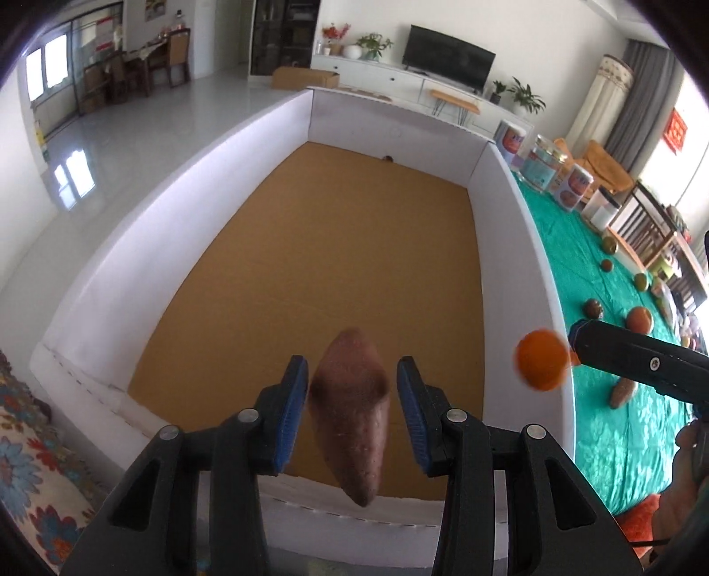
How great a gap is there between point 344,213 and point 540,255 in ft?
0.702

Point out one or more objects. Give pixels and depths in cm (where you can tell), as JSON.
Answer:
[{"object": "red apple", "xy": [639, 319]}, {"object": "white-walled box", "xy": [177, 222], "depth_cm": 19.4}, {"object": "orange", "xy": [542, 360], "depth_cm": 9.7}, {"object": "brown sweet potato", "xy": [350, 412], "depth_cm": 9.4}]

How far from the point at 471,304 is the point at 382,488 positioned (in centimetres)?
19.5

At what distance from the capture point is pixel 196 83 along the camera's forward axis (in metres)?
2.353

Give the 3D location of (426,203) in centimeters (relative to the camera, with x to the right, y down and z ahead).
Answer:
(10.4, -12.4, 35.4)

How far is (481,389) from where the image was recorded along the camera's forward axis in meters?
0.213

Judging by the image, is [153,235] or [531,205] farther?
[531,205]

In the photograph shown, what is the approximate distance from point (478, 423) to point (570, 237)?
55.8 cm

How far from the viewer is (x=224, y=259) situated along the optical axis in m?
0.243

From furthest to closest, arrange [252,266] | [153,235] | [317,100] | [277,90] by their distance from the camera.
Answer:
1. [277,90]
2. [317,100]
3. [252,266]
4. [153,235]

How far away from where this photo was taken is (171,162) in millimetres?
1269

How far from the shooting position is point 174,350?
0.603 ft

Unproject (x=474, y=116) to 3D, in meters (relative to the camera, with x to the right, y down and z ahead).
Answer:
(1.219, -1.747, 2.085)

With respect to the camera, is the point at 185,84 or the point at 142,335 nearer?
the point at 142,335

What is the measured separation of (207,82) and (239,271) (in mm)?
3894

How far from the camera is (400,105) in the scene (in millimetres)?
336

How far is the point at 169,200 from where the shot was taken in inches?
6.91

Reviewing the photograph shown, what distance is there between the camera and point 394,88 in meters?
2.125
